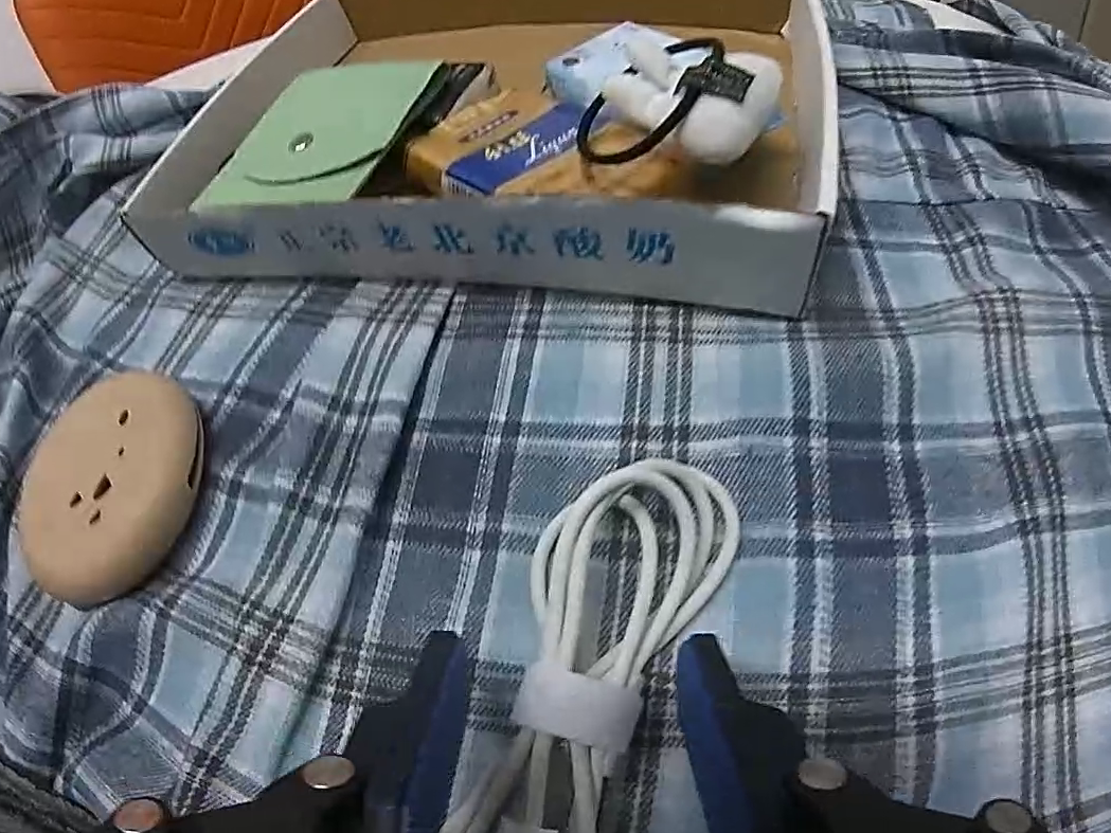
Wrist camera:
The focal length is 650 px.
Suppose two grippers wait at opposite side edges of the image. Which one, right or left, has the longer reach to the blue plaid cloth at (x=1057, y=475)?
left
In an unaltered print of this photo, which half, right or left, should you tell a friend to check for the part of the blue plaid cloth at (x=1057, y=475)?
right
